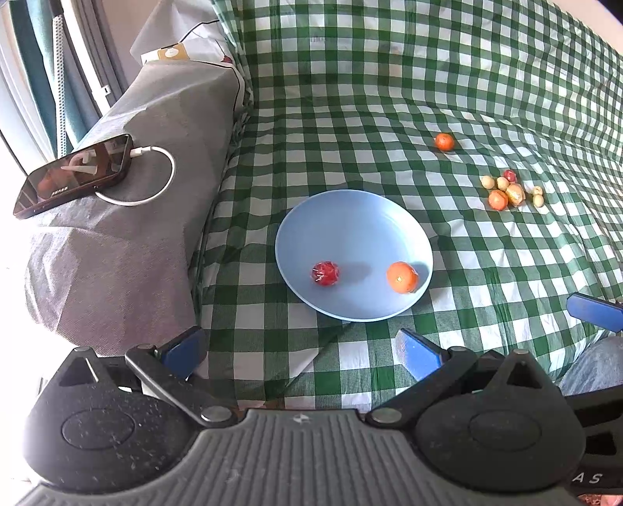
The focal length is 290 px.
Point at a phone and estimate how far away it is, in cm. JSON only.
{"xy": [74, 173], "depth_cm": 21.9}
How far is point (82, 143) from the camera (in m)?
0.266
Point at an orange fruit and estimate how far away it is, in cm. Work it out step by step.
Location: (402, 276)
Edge pixels: (390, 264), (413, 291)
Size in the image = √((413 − 390)² + (291 − 264)²) = 35 px
Real size ≈ 4.0 cm
Distance from the camera = focal length × real size / size in the image = 290 × 4.0 / 35 = 33.1 cm
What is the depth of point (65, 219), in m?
0.200
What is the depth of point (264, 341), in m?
0.299
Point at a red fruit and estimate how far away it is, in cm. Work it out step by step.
Location: (325, 273)
Edge pixels: (310, 273), (339, 273)
Size in the image = 339 − 310 = 29 px
Real size ≈ 3.2 cm
Distance from the camera = focal length × real size / size in the image = 290 × 3.2 / 29 = 32.0 cm
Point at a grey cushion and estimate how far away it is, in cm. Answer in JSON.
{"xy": [117, 241], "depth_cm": 21.5}
